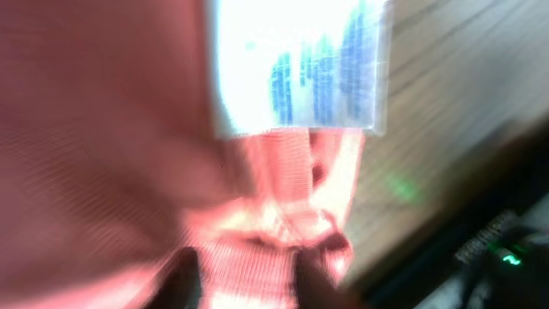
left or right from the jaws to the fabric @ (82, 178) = Left.
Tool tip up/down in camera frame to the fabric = Up.
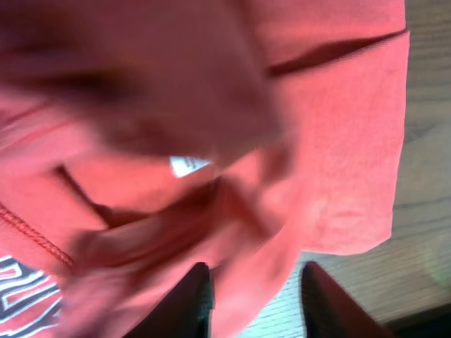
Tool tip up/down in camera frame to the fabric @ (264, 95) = Up.
